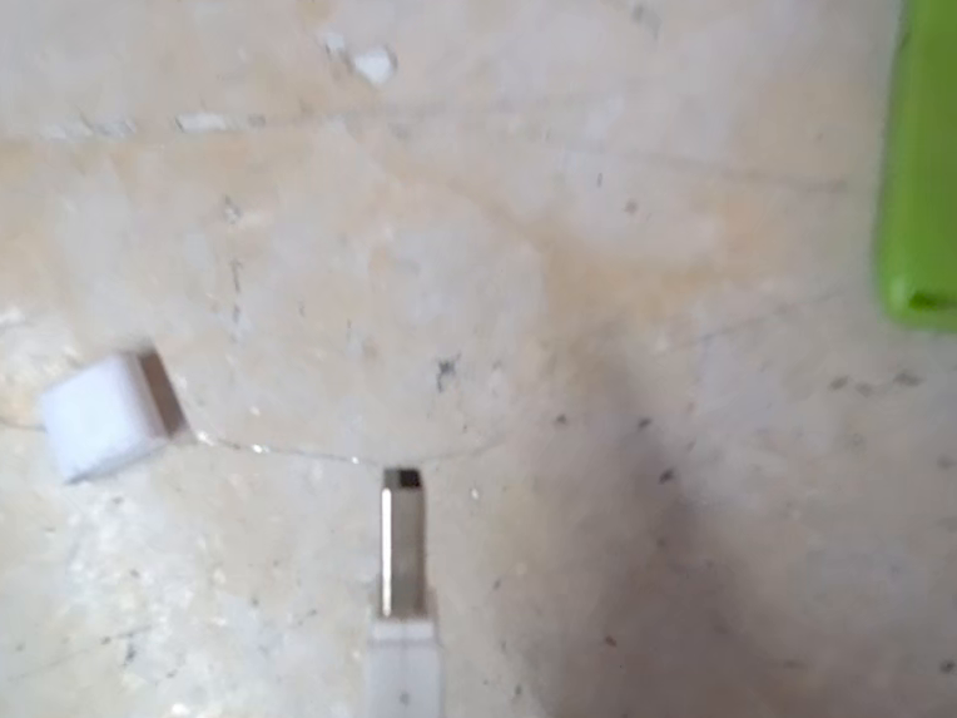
- If you covered the half of the photo that doesn't show the small white block at [98, 409], which half would stay visible, left or right?
- left
- If a crop mistakenly cut the small white block at [98, 409] out of the photo, which half was removed, right or left?
- left
